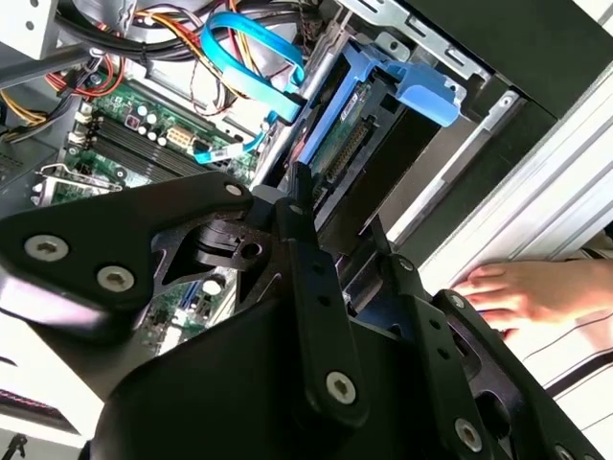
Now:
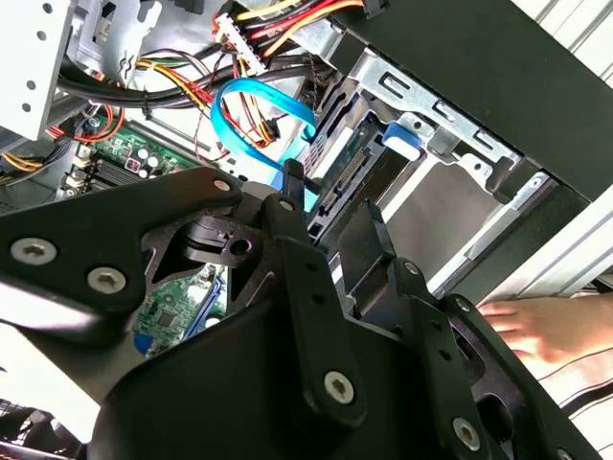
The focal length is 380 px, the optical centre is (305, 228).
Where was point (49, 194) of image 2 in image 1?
[52, 153]
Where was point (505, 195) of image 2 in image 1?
[477, 114]
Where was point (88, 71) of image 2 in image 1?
[89, 19]
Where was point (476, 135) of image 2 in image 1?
[447, 51]
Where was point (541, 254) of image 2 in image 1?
[531, 217]
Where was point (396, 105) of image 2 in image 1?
[371, 20]
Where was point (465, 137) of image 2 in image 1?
[437, 54]
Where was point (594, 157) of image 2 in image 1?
[559, 72]
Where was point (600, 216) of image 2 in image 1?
[588, 177]
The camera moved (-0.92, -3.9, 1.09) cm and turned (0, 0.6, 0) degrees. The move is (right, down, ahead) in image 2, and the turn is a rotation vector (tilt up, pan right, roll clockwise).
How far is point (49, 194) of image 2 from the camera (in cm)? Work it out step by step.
Same point in image 1: (52, 153)
Lens distortion: small
Without the rotation = (52, 153) rotated by (0, -0.6, 0) degrees = (46, 152)
Disparity in y = 152 - 194 = -42 px
Pixels from centre = 152 - 228 = -76 px
Depth = (focal length × move down - pixels from centre × move ahead) / disparity = (380 × (-3.9) - (-76) × 1.09) / (-42) = (-1482 - (-82.84)) / (-42) = -1399.16 / (-42) = 33.3 cm
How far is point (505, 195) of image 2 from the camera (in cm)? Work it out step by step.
Same point in image 1: (477, 114)
Lens distortion: small
Without the rotation = (477, 114) rotated by (0, -0.6, 0) degrees = (472, 115)
Disparity in y = 115 - 195 = -80 px
Pixels from centre = 115 - 228 = -113 px
Depth = (focal length × move down - pixels from centre × move ahead) / disparity = (380 × (-3.9) - (-113) × 1.09) / (-80) = (-1482 - (-123.17)) / (-80) = -1358.83 / (-80) = 17.0 cm
